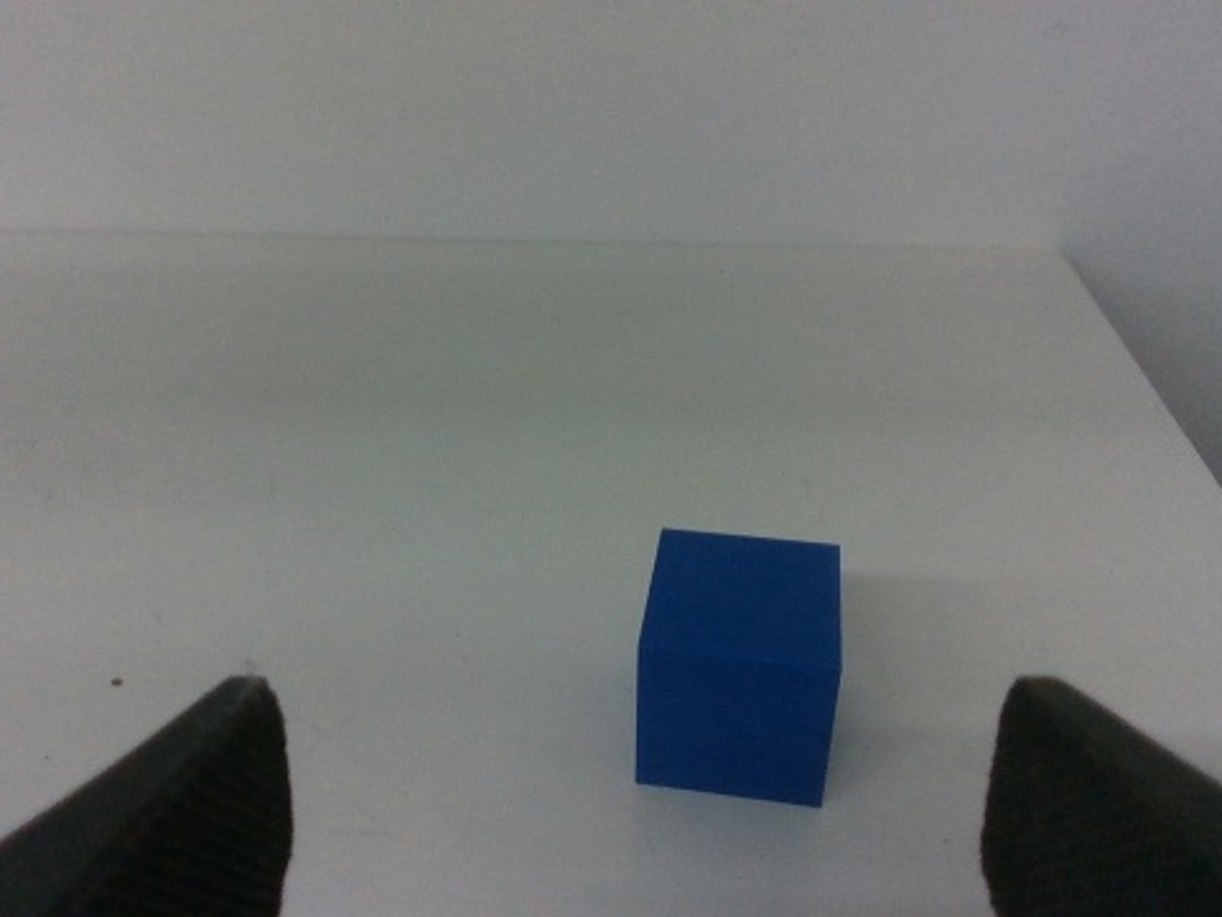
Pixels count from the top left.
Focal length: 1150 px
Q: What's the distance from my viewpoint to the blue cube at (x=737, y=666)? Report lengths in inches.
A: From where the picture was taken, the blue cube at (x=737, y=666) is about 10.9 in away.
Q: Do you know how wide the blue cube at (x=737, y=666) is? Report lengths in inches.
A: To grasp the blue cube at (x=737, y=666), the gripper must open about 1.9 in.
